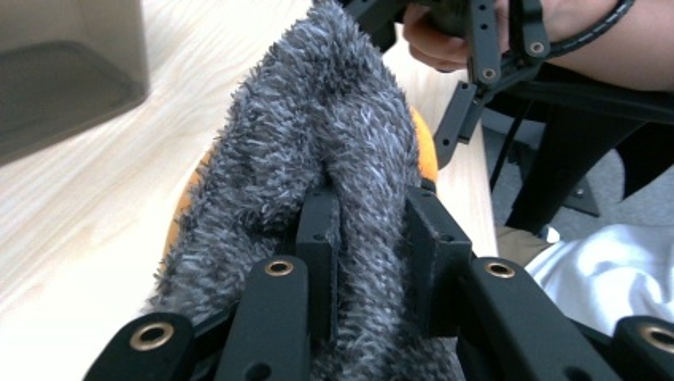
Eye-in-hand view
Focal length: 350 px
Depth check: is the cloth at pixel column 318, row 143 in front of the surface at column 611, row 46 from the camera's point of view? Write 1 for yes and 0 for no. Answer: 1
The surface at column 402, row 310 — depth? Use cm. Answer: 8.3 centimeters
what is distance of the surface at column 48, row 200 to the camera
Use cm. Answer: 20.8 centimeters
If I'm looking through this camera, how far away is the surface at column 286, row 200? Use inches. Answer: 3.6 inches
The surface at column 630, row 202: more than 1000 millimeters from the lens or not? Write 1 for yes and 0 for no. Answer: 1
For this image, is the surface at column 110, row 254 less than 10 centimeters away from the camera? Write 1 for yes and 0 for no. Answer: 0
